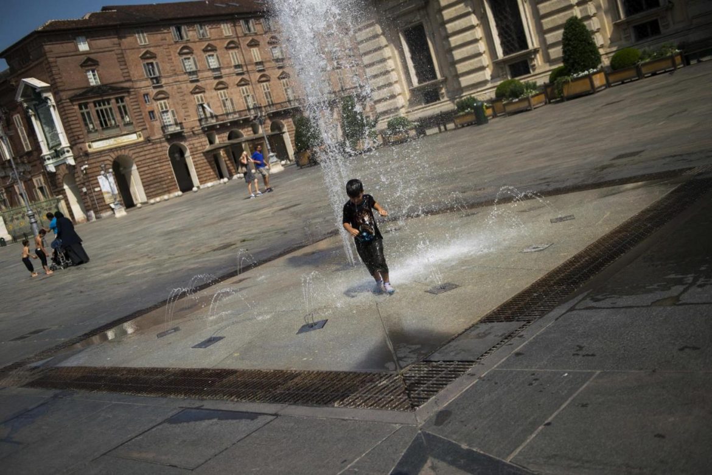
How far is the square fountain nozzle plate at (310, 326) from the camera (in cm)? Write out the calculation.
Edge pixels: (297, 330), (326, 322)
Physical size ≈ 29.0 cm
Size in the image = √((326 − 297)² + (330 − 322)²) = 30 px
Focal length ≈ 650 px
Distance from the camera = focal length × physical size ÷ size in the image = 650 × 29.0 ÷ 30 = 628.3 cm
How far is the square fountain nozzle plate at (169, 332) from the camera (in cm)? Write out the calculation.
Edge pixels: (156, 336), (179, 328)
Physical size ≈ 30.0 cm
Size in the image = √((179 − 156)² + (336 − 328)²) = 24 px
Distance from the camera = focal length × physical size ÷ size in the image = 650 × 30.0 ÷ 24 = 812.5 cm
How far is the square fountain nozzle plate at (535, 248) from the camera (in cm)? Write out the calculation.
Edge pixels: (522, 249), (550, 246)
Physical size ≈ 29.3 cm
Size in the image = √((550 − 522)² + (249 − 246)²) = 28 px
Distance from the camera = focal length × physical size ÷ size in the image = 650 × 29.3 ÷ 28 = 680.2 cm
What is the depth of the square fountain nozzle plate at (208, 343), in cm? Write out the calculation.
Edge pixels: (191, 347), (224, 336)
Physical size ≈ 37.1 cm
Size in the image = √((224 − 191)² + (347 − 336)²) = 35 px
Distance from the camera = focal length × physical size ÷ size in the image = 650 × 37.1 ÷ 35 = 689.0 cm
